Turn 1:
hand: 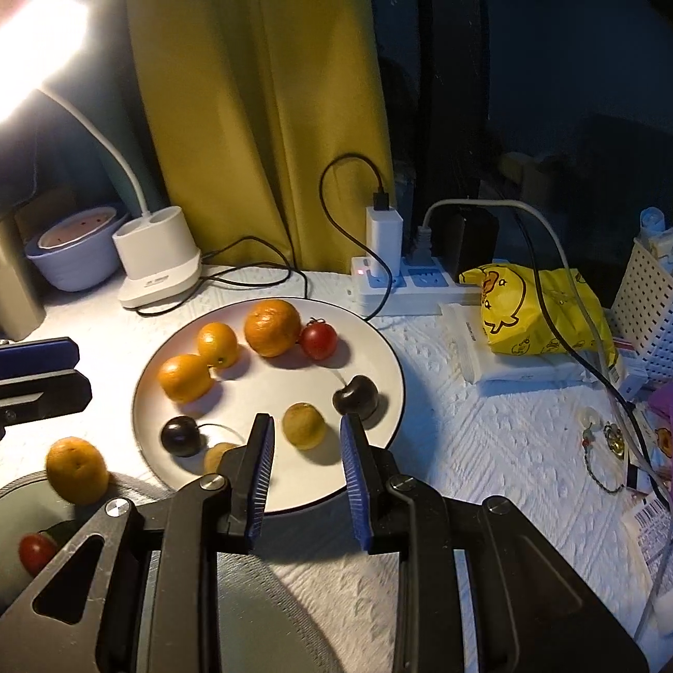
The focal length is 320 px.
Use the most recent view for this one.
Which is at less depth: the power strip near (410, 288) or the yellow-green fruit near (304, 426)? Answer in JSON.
{"result": "yellow-green fruit"}

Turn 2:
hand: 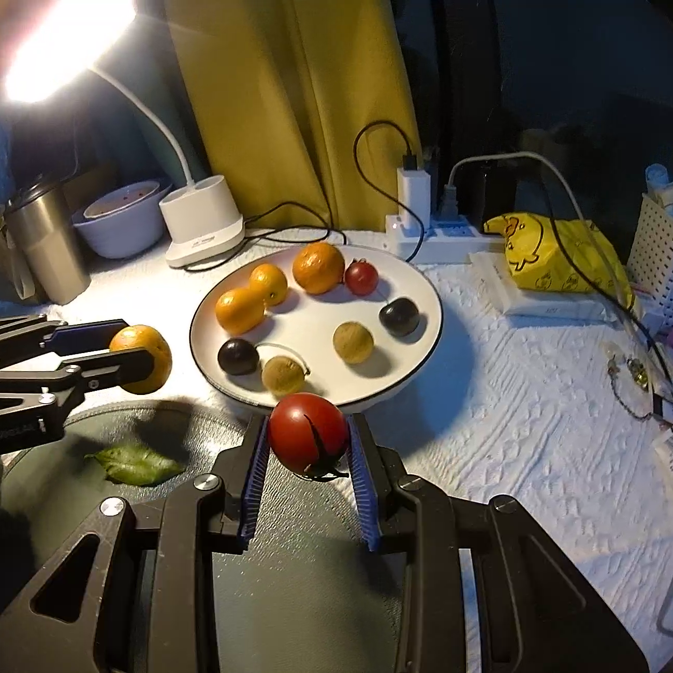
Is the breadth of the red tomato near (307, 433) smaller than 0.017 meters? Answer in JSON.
{"result": false}

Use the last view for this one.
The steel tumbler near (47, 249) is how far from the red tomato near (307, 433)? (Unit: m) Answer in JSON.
{"result_m": 0.388}

